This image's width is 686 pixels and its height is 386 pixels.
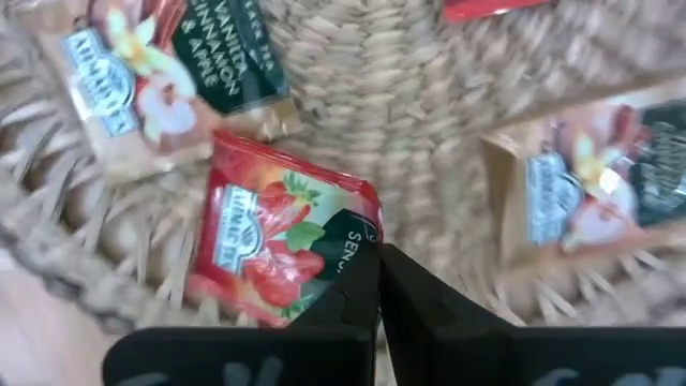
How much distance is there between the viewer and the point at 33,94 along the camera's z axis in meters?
0.12

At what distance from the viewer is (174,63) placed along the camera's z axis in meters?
0.11

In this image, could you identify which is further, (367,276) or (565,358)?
(367,276)

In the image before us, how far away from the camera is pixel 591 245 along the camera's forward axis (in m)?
0.12

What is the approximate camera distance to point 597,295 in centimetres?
13.0

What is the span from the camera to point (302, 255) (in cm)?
11.8

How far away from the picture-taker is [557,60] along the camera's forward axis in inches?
4.24

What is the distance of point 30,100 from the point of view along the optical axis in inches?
4.85

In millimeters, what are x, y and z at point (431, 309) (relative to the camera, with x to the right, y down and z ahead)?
(16, 21, 65)

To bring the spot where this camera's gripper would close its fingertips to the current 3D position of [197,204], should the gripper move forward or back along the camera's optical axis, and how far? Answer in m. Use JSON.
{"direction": "forward", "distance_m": 0.023}

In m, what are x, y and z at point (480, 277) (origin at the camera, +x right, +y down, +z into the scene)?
(0.052, 0.030, 0.131)

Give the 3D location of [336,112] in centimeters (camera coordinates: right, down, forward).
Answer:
(-0.2, -2.8, 11.7)

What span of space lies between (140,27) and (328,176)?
7.7cm

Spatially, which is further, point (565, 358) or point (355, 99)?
point (355, 99)

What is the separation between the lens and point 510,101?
4.42 inches

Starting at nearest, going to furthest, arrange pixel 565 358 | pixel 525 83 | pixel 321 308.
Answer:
pixel 565 358 → pixel 321 308 → pixel 525 83

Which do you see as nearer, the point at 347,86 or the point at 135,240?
the point at 347,86

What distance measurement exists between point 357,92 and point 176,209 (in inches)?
3.19

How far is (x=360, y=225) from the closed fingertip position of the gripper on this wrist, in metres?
0.01

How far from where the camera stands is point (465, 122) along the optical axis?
11.5 cm

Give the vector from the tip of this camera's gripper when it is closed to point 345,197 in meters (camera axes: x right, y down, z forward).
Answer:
(-0.010, -0.018, 0.005)

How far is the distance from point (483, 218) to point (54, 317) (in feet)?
0.60

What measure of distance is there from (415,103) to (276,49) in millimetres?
48

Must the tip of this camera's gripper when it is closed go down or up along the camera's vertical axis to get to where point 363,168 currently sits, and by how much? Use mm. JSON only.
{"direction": "up", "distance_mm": 28}

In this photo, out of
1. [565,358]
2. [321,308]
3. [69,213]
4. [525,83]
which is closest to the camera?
[565,358]

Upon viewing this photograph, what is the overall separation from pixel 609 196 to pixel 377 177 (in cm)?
7.7
